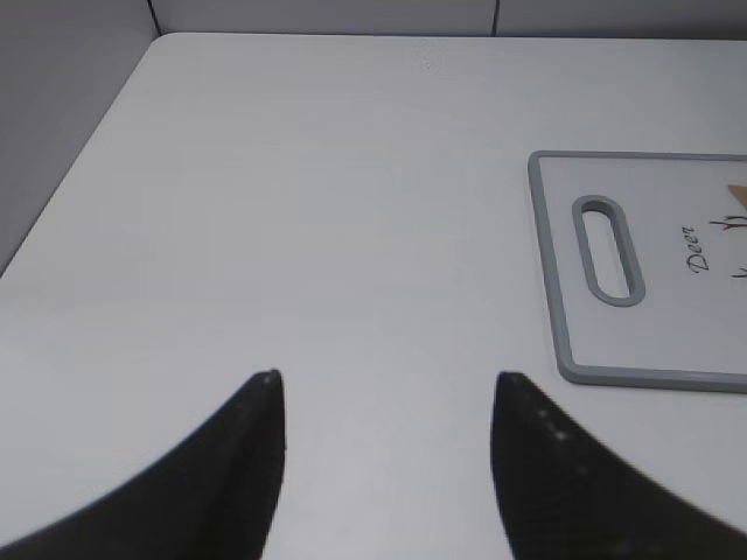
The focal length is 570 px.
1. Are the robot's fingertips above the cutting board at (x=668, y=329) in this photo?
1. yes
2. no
2
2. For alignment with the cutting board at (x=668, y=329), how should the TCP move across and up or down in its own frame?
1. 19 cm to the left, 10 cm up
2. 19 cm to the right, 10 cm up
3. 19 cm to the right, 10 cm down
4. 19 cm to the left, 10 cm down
3
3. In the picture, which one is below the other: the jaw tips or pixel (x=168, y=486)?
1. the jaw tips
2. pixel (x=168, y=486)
2
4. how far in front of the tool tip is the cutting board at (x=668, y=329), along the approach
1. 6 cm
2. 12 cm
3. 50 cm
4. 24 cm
4
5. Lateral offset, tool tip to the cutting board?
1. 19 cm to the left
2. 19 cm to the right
2
